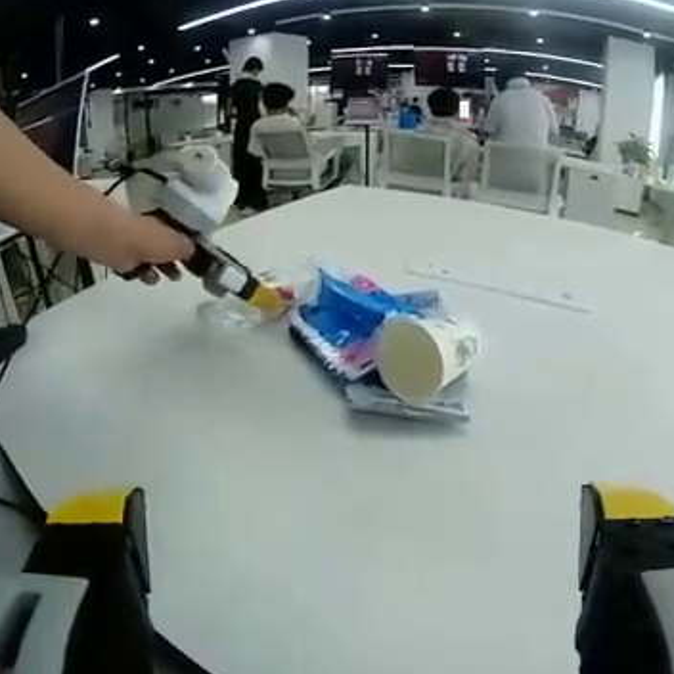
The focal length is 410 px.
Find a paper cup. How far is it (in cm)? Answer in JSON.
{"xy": [426, 355], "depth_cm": 31.7}
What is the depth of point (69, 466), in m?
0.269
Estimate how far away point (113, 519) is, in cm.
7.8
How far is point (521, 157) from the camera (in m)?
2.046
